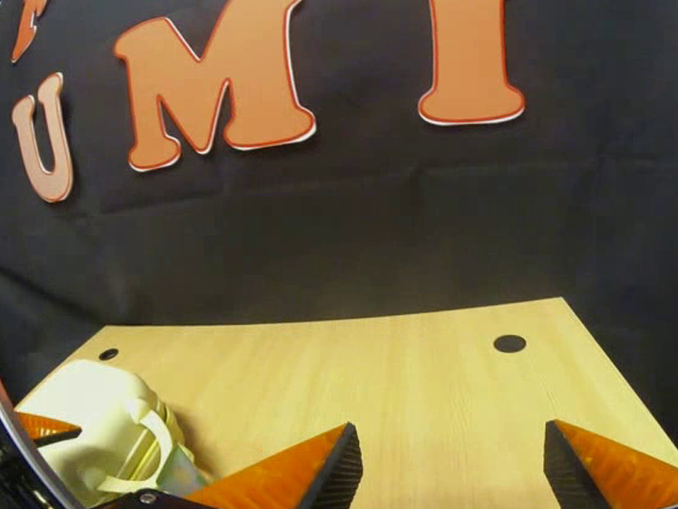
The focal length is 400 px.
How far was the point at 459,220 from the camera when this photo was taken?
63.8 centimetres

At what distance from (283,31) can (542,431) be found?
73.0cm

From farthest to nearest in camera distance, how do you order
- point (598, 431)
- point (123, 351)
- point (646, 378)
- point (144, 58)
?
point (123, 351), point (646, 378), point (144, 58), point (598, 431)

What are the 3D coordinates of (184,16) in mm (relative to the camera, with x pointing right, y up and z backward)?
(-294, 438, -513)

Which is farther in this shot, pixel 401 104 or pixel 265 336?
pixel 265 336

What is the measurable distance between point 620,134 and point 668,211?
0.205m

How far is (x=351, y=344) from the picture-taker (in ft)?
2.294

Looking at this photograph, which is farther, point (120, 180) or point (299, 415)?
point (120, 180)

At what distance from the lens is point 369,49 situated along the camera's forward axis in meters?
0.515

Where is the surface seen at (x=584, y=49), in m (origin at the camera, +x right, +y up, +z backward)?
(0.353, 0.372, -0.449)

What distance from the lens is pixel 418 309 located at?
2.442 feet

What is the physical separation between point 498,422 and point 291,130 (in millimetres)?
565

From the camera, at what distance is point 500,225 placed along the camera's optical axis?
0.630 m

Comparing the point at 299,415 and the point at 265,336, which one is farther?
the point at 265,336

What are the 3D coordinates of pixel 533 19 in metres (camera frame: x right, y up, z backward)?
(0.263, 0.410, -0.443)

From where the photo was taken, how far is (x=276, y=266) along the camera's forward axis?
2.420 feet

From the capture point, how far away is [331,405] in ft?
1.788

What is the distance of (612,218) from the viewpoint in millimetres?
581

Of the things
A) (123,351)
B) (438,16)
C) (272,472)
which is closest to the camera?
(272,472)

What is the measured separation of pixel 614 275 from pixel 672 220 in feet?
0.571

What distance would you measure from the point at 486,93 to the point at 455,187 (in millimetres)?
178

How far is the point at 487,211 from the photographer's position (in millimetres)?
622

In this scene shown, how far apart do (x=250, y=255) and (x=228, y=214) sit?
98 millimetres
